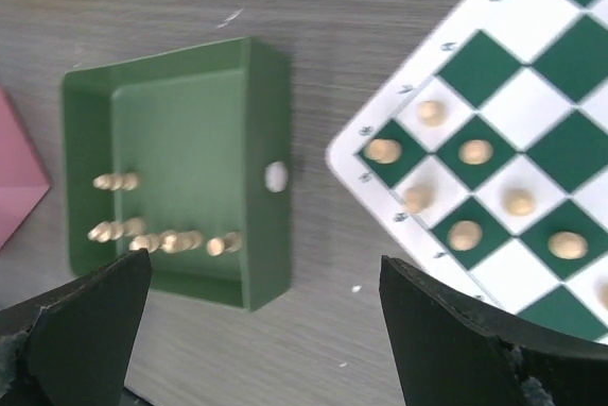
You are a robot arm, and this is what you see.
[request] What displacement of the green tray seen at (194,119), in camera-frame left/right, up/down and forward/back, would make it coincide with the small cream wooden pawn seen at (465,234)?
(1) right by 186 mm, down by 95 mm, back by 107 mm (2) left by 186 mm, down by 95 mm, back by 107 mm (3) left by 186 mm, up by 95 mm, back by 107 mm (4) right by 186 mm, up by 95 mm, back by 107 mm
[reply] (1)
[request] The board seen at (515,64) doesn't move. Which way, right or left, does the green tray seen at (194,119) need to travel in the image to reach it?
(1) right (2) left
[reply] (1)
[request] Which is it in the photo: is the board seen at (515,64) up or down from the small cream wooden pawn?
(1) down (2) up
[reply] (2)
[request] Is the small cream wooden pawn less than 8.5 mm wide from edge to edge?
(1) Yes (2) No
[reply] (2)
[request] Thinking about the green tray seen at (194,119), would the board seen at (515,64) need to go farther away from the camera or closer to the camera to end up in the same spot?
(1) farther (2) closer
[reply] (1)
